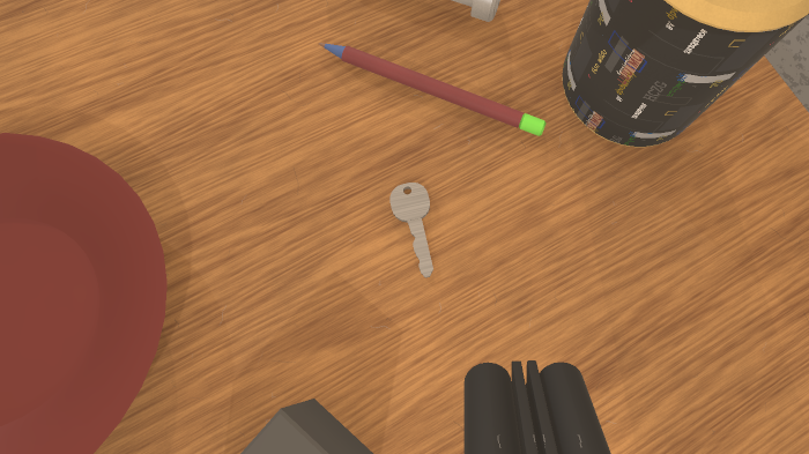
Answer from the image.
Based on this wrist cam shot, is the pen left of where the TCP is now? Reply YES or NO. YES
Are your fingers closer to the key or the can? The can
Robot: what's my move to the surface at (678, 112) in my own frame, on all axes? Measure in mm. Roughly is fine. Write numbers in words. Eighty-four millimetres right, thirty-three millimetres up, one hundred fifty-seven millimetres forward
